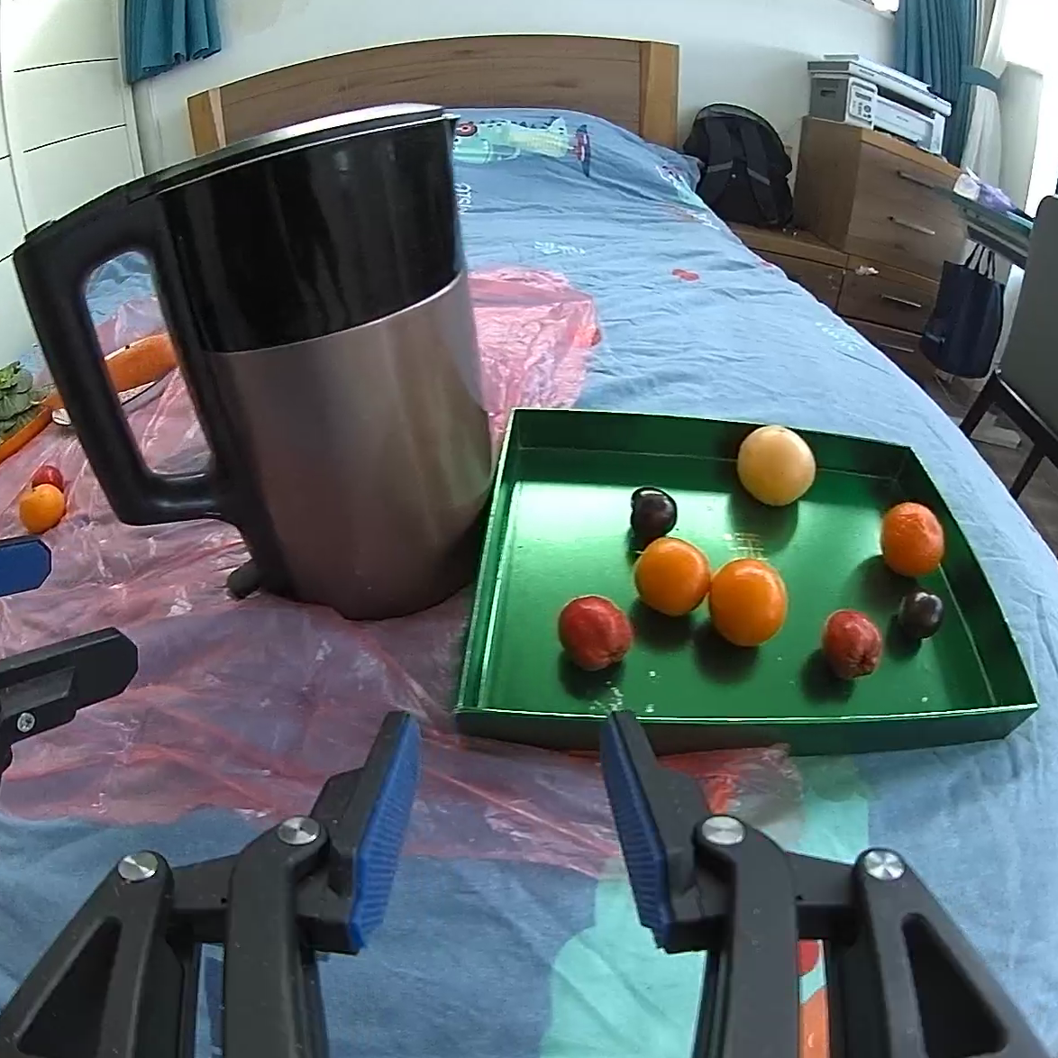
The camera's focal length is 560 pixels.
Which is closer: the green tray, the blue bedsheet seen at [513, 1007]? the blue bedsheet
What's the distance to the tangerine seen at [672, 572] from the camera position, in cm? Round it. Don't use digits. twenty-five centimetres
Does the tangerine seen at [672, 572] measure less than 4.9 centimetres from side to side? yes
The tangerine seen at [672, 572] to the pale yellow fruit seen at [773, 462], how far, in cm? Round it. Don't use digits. twelve centimetres
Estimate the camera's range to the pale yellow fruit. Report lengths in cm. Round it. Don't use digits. thirty-one centimetres
